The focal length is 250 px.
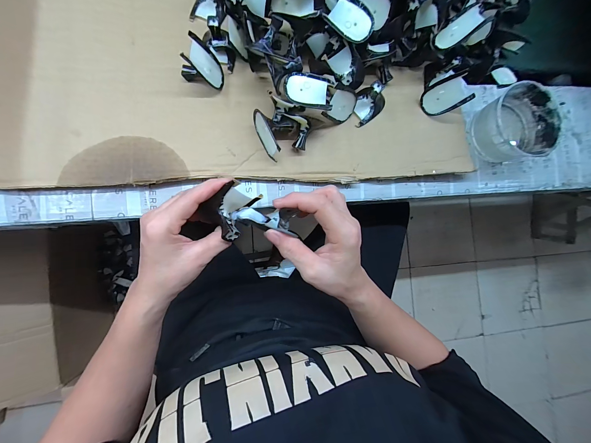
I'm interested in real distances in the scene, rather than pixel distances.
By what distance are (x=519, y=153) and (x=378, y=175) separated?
0.735 feet

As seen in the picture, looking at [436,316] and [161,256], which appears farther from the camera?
[436,316]

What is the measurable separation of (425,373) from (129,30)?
0.609 metres

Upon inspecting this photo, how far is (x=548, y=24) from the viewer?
476mm

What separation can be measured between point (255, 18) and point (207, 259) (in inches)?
12.48

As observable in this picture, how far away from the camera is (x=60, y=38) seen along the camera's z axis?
34.8cm

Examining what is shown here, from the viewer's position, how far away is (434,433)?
19.0 centimetres

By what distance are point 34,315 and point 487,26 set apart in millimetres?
1301

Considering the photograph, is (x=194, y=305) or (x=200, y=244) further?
(x=194, y=305)

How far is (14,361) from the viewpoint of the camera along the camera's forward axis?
0.702 meters

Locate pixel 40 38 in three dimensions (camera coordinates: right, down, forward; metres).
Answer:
(-0.350, -0.252, 0.342)

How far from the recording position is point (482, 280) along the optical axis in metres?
1.403

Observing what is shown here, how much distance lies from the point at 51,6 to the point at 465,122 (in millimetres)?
660

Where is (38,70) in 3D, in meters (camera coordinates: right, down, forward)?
(-0.346, -0.203, 0.336)

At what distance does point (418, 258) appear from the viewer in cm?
149.7

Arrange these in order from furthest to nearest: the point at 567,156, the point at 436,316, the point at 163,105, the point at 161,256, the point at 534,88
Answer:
the point at 436,316
the point at 567,156
the point at 534,88
the point at 163,105
the point at 161,256

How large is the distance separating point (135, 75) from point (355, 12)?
0.322 metres

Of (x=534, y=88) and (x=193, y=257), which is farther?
(x=534, y=88)

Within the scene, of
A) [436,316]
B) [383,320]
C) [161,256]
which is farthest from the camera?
[436,316]

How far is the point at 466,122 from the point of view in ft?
1.432

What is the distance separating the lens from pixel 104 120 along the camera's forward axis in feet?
1.109

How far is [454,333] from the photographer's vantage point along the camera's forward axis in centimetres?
143.0

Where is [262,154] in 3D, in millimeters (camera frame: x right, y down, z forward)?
(-48, -97, 363)
